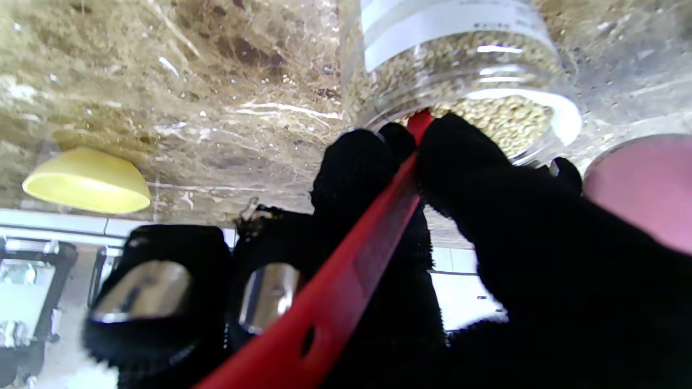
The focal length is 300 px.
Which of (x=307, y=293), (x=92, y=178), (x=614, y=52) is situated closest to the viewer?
(x=307, y=293)

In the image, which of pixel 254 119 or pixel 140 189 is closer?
pixel 254 119

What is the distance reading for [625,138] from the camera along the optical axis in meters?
0.267

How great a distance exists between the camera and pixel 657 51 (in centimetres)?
17.6

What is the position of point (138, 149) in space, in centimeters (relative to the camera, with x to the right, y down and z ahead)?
(-18.4, -4.1, 27.4)

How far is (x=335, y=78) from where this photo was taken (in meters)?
0.196

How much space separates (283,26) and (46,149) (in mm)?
269

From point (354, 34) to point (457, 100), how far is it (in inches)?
2.13

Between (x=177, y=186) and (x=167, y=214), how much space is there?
136 mm

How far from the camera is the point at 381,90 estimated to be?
0.318 feet

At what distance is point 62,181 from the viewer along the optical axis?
0.278 metres

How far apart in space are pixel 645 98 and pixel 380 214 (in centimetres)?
27.1

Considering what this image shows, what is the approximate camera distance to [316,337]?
0.191 ft

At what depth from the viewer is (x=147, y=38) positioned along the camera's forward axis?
0.164 m

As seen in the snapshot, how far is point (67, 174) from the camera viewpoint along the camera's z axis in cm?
24.2

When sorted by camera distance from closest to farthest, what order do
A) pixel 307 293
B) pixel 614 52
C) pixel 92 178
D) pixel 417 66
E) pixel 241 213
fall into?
pixel 307 293 < pixel 417 66 < pixel 614 52 < pixel 92 178 < pixel 241 213

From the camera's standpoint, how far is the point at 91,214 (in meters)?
0.487

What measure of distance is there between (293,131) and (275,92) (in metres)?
0.048

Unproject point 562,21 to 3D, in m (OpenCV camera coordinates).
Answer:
(0.124, -0.094, 0.160)

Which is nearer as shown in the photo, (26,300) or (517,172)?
(517,172)

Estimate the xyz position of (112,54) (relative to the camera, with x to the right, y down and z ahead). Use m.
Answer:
(-0.133, -0.083, 0.174)

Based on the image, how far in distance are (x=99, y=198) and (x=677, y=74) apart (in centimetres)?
50.3

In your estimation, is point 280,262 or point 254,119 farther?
point 254,119
